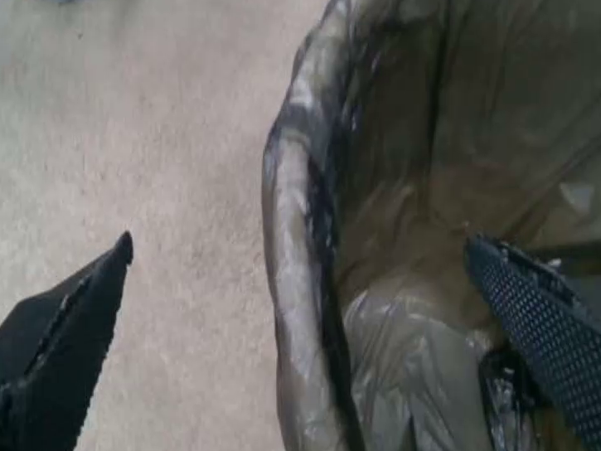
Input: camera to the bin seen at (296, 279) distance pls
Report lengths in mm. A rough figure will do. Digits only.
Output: 119
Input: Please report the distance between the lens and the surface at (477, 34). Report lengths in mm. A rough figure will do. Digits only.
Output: 230
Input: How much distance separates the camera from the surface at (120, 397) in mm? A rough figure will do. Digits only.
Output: 370
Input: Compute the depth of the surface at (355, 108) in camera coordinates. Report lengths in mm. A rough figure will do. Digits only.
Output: 203
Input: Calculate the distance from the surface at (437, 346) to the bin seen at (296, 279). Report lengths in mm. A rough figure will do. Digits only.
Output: 297
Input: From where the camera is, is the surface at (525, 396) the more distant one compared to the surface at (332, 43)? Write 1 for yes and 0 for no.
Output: 1
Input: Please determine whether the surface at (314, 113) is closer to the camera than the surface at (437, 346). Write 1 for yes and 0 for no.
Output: 1
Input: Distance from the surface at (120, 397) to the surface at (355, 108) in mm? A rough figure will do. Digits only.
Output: 308
